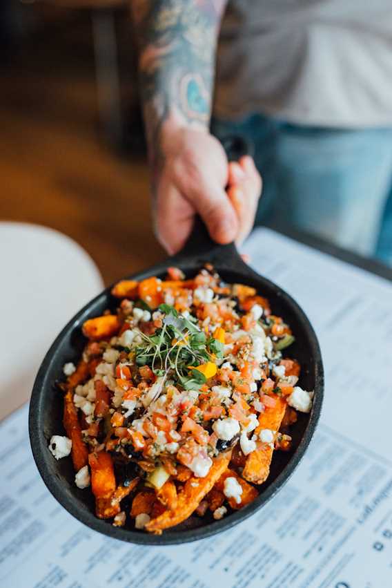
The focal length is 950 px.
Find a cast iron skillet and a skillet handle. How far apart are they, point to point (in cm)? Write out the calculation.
Cast iron skillet: at (73, 349), depth ≈ 76.4 cm
Skillet handle: at (200, 231), depth ≈ 86.4 cm
Gap in the image plane ≈ 14.5 cm
Depth gap = 86.4 - 76.4 = 10.0 cm
Straight-line distance = sqrt(gap in the image plane^2 + depth gap^2) = sqrt(14.5^2 + 10.0^2) = 17.6 cm
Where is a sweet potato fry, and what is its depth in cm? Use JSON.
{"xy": [265, 450], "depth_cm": 68.0}
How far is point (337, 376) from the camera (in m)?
0.884
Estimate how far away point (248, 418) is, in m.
0.680
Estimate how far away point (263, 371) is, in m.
0.716
